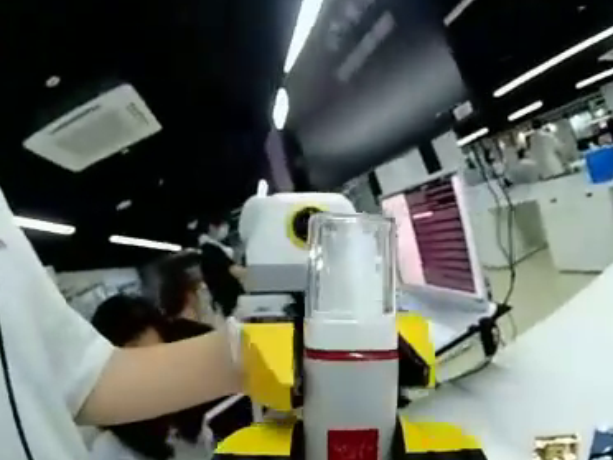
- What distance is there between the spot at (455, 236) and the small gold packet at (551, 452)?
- 38.5 centimetres
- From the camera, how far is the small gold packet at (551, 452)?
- 28.6 centimetres
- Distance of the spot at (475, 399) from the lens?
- 48.9 centimetres
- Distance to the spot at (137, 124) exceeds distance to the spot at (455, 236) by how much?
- 200.9 centimetres
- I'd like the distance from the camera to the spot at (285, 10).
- 206.3 centimetres
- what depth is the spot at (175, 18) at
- 177.6 centimetres
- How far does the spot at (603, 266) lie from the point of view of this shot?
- 192.8 centimetres
